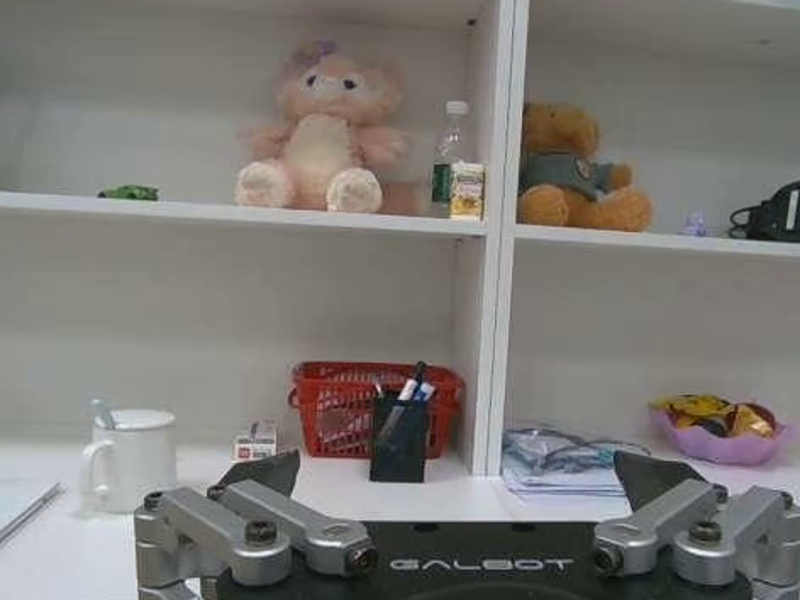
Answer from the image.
1. To grasp the white mug, what opening width is needed?
9.5cm
2. Compare the tiny green toy car with the white mug: which one is closer to the camera?
The white mug
3. Guess how far the black holder is from the lens.
86.1cm
